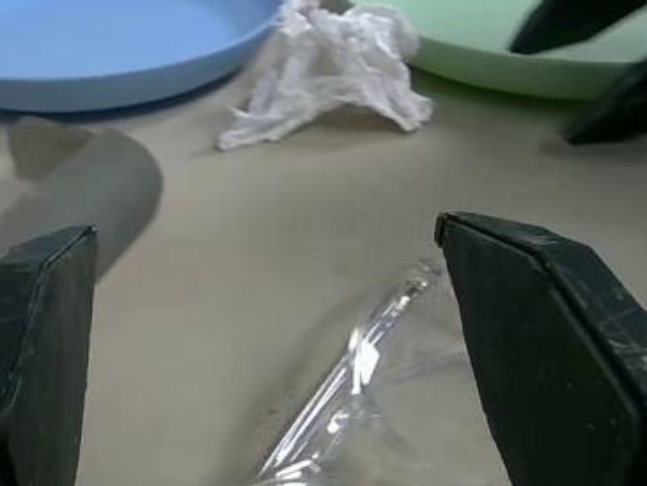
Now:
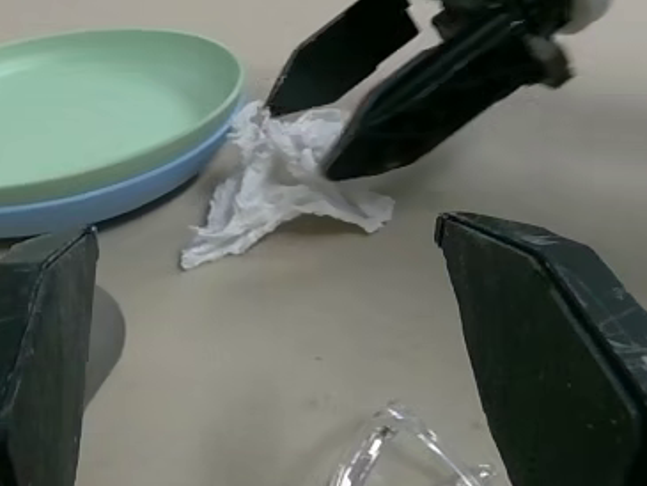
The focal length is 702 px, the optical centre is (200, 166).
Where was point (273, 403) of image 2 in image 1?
[304, 265]
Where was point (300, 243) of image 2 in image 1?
[338, 134]
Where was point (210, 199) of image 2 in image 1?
[251, 89]
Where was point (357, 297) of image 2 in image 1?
[391, 184]
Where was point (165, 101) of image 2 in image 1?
[210, 7]
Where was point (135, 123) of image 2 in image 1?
[179, 23]
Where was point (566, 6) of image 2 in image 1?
moved
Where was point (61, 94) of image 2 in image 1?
out of view
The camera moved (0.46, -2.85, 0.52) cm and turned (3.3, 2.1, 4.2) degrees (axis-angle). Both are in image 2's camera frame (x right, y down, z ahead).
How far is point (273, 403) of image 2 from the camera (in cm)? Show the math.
Match in image 1: (304, 265)
Lens distortion: small
Without the rotation = (304, 265) rotated by (-3.3, -2.1, -4.2) degrees = (287, 299)
Disparity in y = 299 - 403 = -104 px
Pixels from centre = 299 - 166 = 133 px
Depth = (focal length · move down - pixels from centre · move ahead) / disparity = (702 · (-2.85) - 133 · 0.52) / (-104) = (-2000.7 - 69.16) / (-104) = -2069.86 / (-104) = 19.9 cm
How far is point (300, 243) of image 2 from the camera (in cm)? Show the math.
Match in image 1: (338, 134)
Lens distortion: small
Without the rotation = (338, 134) rotated by (-3.3, -2.1, -4.2) degrees = (310, 165)
Disparity in y = 165 - 243 = -78 px
Pixels from centre = 165 - 166 = -1 px
Depth = (focal length · move down - pixels from centre · move ahead) / disparity = (702 · (-2.85) - (-1) · 0.52) / (-78) = (-2000.7 - (-0.52)) / (-78) = -2000.18 / (-78) = 25.6 cm
